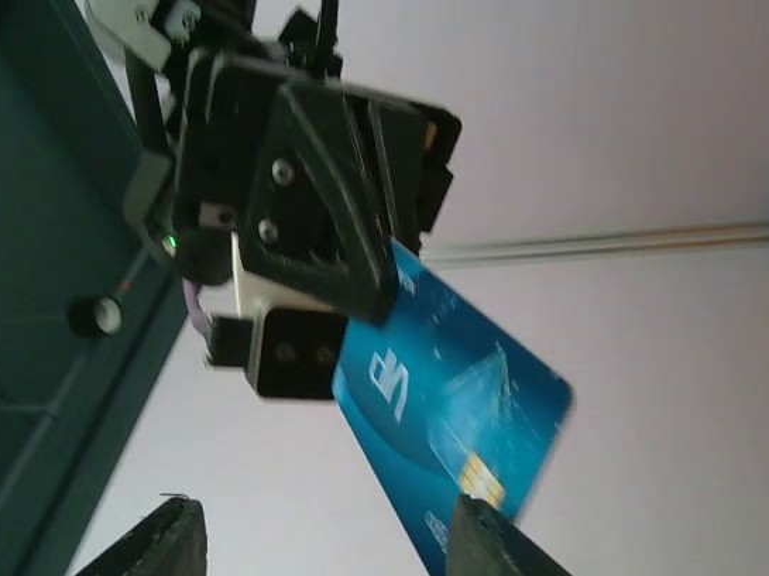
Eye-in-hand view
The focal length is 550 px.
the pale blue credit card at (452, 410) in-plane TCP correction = right: 25 millimetres and up: 8 millimetres
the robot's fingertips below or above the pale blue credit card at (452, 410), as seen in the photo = below
